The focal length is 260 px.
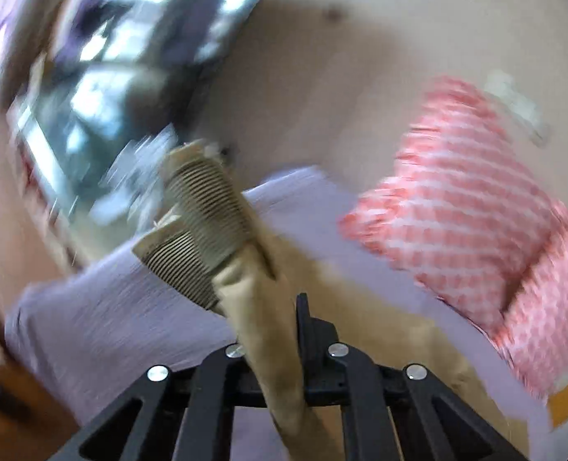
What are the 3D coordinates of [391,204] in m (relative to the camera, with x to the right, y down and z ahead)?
(0.199, -0.049, 0.441)

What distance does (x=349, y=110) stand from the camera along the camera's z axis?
0.56 meters

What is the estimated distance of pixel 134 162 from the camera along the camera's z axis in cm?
49.2

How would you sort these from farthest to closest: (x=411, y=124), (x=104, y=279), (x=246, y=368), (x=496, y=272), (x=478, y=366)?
(x=411, y=124) > (x=496, y=272) > (x=478, y=366) > (x=104, y=279) > (x=246, y=368)

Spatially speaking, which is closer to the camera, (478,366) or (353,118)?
(478,366)

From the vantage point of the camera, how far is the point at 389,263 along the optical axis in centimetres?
40.5

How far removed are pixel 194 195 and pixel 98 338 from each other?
0.422 feet

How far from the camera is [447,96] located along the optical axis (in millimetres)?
440

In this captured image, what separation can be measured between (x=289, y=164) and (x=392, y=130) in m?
0.28

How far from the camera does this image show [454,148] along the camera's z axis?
0.41 meters

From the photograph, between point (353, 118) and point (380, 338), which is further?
point (353, 118)

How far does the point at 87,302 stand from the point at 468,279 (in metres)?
0.56

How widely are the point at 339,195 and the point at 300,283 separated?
319 mm

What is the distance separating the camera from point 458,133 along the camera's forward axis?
0.41m

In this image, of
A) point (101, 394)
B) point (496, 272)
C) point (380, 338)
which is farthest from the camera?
point (496, 272)

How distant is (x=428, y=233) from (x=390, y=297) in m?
0.15

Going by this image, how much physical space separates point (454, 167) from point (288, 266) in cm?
41.2

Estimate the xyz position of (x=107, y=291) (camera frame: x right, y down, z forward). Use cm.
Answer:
(-12.8, 4.3, 14.8)

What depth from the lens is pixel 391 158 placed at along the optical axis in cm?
55.5

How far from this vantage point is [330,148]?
1.993 feet

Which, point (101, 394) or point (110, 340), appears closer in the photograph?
point (101, 394)

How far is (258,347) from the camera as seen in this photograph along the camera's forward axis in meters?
0.07

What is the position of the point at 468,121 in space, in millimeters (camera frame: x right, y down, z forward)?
(398, -242, 406)
